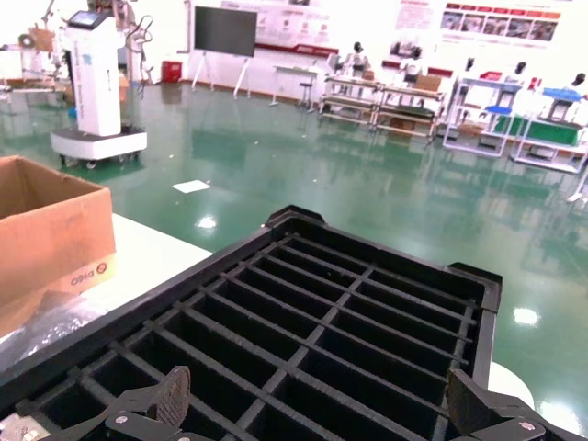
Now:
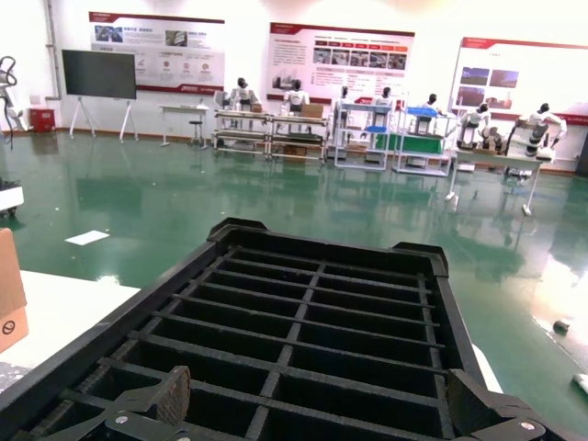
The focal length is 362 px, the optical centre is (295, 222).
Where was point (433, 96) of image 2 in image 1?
[581, 75]
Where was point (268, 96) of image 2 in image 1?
[384, 63]
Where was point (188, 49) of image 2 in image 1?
[309, 8]
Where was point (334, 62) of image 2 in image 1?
[465, 28]
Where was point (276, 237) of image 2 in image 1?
[330, 232]
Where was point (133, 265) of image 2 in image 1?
[227, 217]
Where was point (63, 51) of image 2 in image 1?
[196, 8]
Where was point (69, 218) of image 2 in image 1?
[180, 166]
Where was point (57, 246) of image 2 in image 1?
[165, 191]
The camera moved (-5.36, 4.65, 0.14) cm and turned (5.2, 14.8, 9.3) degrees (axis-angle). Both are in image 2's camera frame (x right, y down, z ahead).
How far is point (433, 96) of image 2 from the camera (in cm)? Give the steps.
In image 1: (581, 75)
Lens distortion: small
Without the rotation = (581, 75) rotated by (-5.2, -14.8, -9.3) degrees = (427, 99)
Shift in x = 427 - 433 = -6 px, too small to triangulate
Depth by eye ≈ 574.3 cm
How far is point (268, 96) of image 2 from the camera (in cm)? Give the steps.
In image 1: (384, 63)
Lens distortion: small
Without the rotation = (384, 63) rotated by (-5.2, -14.8, -9.3) degrees = (265, 99)
Shift in x = 265 - 268 = -3 px, too small to triangulate
Depth by eye ≈ 625.4 cm
